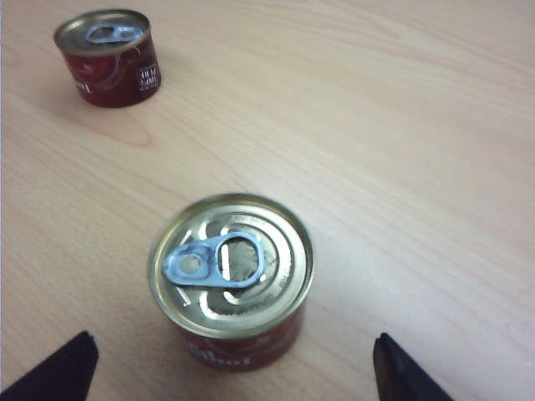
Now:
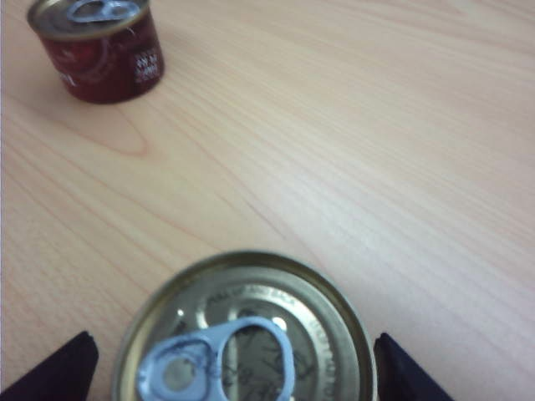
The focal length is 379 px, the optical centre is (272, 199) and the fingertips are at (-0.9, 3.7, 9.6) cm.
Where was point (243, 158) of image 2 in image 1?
[228, 147]
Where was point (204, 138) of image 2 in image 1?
[196, 133]
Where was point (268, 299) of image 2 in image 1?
[248, 223]
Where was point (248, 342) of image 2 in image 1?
[235, 247]
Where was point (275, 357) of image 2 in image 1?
[252, 254]
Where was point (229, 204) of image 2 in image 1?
[218, 180]
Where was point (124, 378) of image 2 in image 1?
[154, 267]
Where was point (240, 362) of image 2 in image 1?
[230, 257]
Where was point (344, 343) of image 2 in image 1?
[297, 246]
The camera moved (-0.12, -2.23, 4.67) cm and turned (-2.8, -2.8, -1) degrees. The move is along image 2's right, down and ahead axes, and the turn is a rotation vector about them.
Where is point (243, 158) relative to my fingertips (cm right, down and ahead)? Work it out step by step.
In image 1: (228, 147)
Lens distortion: small
Without the rotation = (228, 147) rotated by (2.8, 2.8, 1) degrees = (247, 128)
Parallax in y = 128 - 158 = -30 px
Pixels from centre = 128 - 199 = -71 px
Depth = (focal length * move down - pixels from centre * move ahead) / parallax = (379 * (-2.23) - (-71) * 4.67) / (-30) = (-845.17 - (-331.57)) / (-30) = -513.6 / (-30) = 17.1 cm
Right of the camera = (x - centre x) * depth / focal length = (243 - 272) * 17.1 / 379 = -1.3 cm
Down from the camera = (y - centre y) * depth / focal length = (158 - 199) * 17.1 / 379 = -1.8 cm
From the fingertips = (right, down, depth) - fingertips = (-1.3, -1.8, 17.1) - (-0.9, 3.7, 9.6) = (-0.4, -5.5, 7.5) cm
Would the fingertips close on that exact spot? no
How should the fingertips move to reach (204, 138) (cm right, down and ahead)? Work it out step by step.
In image 1: (196, 133)
Lens distortion: small
Without the rotation = (196, 133) rotated by (2.8, 2.8, 1) degrees = (216, 113)
Parallax in y = 113 - 138 = -25 px
Pixels from centre = 113 - 199 = -86 px
Depth = (focal length * move down - pixels from centre * move ahead) / parallax = (379 * (-2.23) - (-86) * 4.67) / (-25) = (-845.17 - (-401.62)) / (-25) = -443.55 / (-25) = 17.7 cm
Right of the camera = (x - centre x) * depth / focal length = (204 - 272) * 17.7 / 379 = -3.2 cm
Down from the camera = (y - centre y) * depth / focal length = (138 - 199) * 17.7 / 379 = -2.8 cm
From the fingertips = (right, down, depth) - fingertips = (-3.2, -2.8, 17.7) - (-0.9, 3.7, 9.6) = (-2.3, -6.5, 8.1) cm
Would the fingertips close on that exact spot? no
